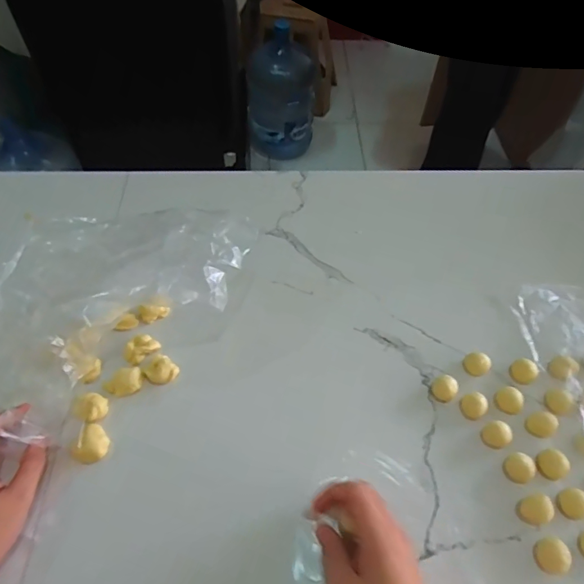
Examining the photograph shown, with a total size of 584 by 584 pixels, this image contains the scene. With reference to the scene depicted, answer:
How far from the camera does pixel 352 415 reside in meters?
0.482

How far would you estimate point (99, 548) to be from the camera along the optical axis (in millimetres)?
402

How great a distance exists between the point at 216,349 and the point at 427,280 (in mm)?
259

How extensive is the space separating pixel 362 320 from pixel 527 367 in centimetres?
17.5

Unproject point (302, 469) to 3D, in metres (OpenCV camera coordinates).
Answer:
(0.011, 0.180, 0.458)

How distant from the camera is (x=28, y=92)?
1273mm

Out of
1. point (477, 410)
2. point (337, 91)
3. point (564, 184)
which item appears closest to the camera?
point (477, 410)

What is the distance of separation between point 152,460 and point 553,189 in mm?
619

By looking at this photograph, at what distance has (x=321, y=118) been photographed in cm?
192.5

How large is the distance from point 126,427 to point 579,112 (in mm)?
1418

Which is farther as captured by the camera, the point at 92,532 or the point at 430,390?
the point at 430,390

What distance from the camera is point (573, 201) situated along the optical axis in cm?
62.9

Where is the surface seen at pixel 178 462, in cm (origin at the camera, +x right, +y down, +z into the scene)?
(-11.4, 17.2, 45.4)

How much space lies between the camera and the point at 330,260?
1.832ft

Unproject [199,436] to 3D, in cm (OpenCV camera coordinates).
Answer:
(-9.6, 15.0, 46.9)

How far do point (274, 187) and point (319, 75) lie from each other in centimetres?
139.5

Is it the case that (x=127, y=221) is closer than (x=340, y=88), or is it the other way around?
(x=127, y=221)

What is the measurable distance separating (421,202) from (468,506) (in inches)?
13.91

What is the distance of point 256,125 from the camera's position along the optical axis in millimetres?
1747

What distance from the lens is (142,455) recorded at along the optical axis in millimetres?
444

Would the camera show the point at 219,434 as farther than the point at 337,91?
No

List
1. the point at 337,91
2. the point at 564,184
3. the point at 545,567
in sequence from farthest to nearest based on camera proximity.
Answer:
the point at 337,91 > the point at 564,184 > the point at 545,567

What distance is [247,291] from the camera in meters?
0.518
